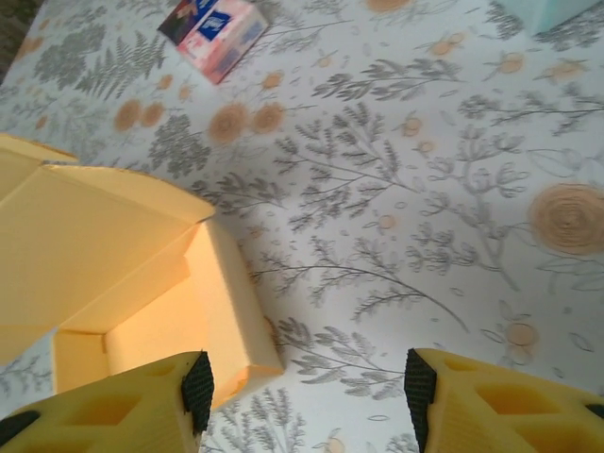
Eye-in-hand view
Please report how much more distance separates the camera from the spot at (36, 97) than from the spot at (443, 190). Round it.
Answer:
0.29 metres
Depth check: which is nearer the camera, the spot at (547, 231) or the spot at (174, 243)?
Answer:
The spot at (547, 231)
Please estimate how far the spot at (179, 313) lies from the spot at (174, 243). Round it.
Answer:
0.07 metres
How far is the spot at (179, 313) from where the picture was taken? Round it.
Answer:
0.28 metres
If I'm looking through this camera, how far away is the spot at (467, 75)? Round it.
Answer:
0.24 metres
